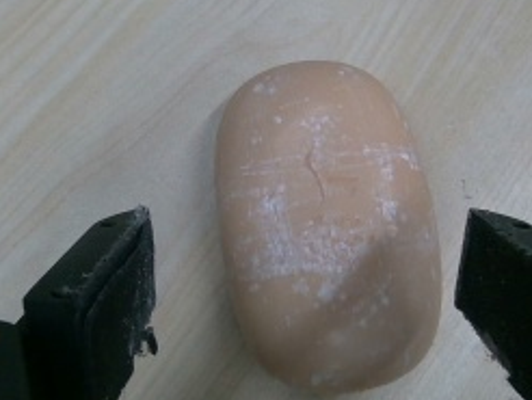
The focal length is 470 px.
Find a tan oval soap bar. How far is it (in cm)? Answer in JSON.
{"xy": [325, 202], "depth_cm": 11.8}
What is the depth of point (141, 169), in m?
0.147
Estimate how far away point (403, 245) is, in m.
0.117
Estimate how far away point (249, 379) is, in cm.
13.5
